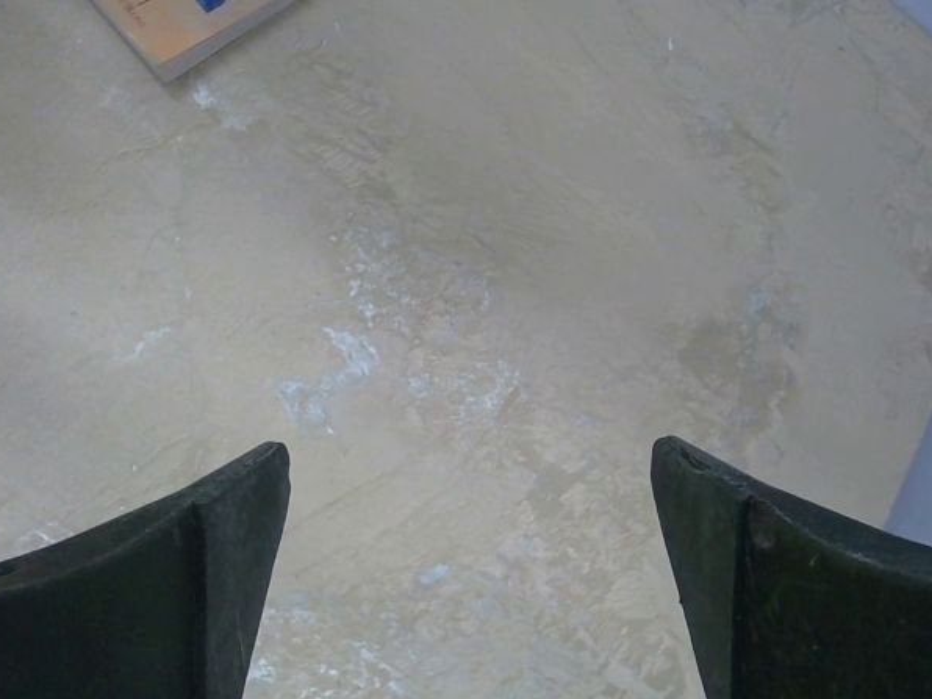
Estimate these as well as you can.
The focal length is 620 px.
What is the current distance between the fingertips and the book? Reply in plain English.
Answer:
Distance from the claw tips to the book is estimated at 0.286m.
